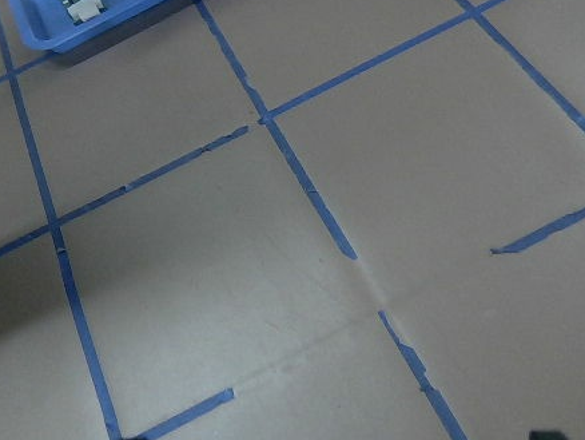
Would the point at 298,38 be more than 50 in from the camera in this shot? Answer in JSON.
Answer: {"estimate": false}
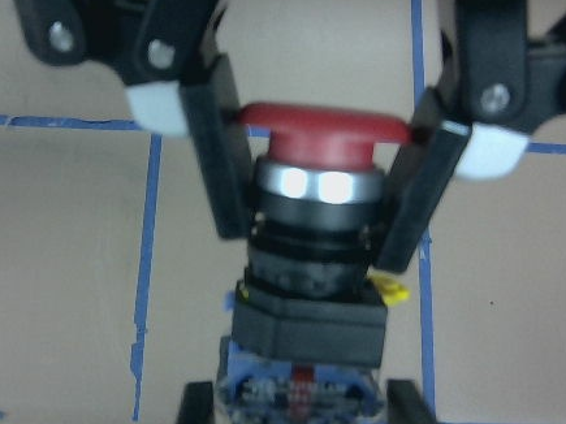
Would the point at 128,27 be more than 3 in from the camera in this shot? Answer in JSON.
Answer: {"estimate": true}
